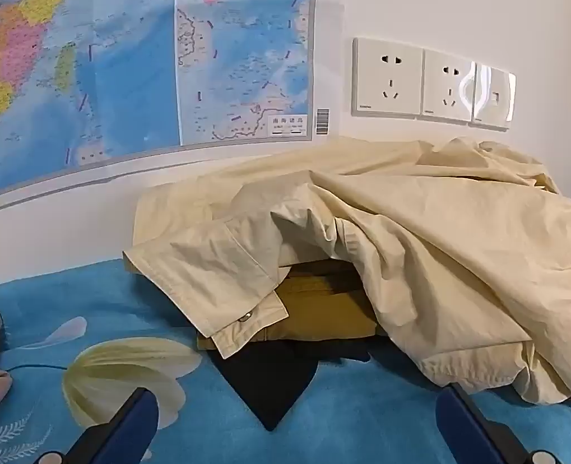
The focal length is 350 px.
- How far is the spot at pixel (93, 251) beyond the spot at pixel (193, 212) as seen from the camera? Use a full sentence.
- In this image, the spot at pixel (93, 251) is behind the spot at pixel (193, 212) by roughly 4.4 cm.
- Let me know the depth of the spot at pixel (516, 447). Use a full sentence.
- Seen from the camera, the spot at pixel (516, 447) lies at a depth of 5.9 cm.
- Camera distance of the spot at pixel (119, 269)? Use a full sentence.
- Looking through the camera, the spot at pixel (119, 269) is about 32.2 cm away.
- What distance separates the spot at pixel (175, 65) from the camera? Use a full sentence.
- From the viewpoint of this photo, the spot at pixel (175, 65) is 26.8 cm away.
- Is the distance from the camera to the spot at pixel (86, 217) greater than the distance to the spot at pixel (531, 214)? True or false?
- true
